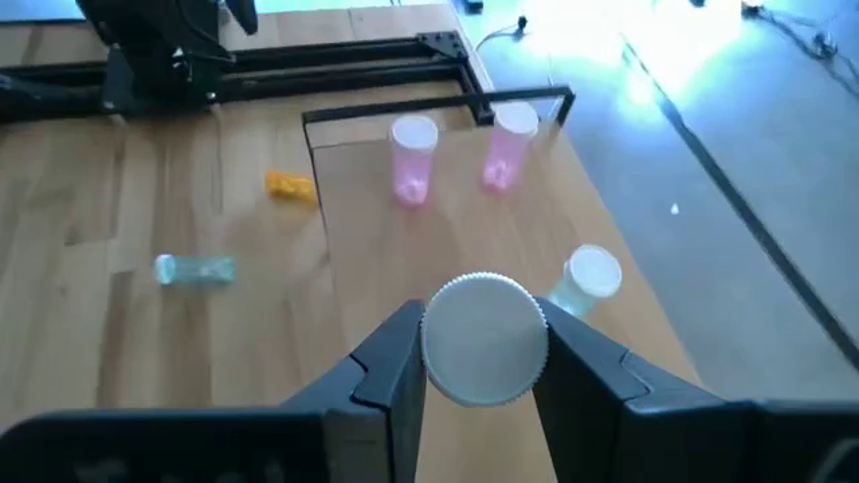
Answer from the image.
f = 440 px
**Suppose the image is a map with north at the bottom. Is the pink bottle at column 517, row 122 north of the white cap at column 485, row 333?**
No.

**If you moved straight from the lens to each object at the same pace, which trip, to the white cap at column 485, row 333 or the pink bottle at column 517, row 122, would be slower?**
The pink bottle.

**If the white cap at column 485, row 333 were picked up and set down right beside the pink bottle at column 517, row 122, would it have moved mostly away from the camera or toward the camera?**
Away from the camera.

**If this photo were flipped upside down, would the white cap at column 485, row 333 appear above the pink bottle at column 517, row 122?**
Yes.

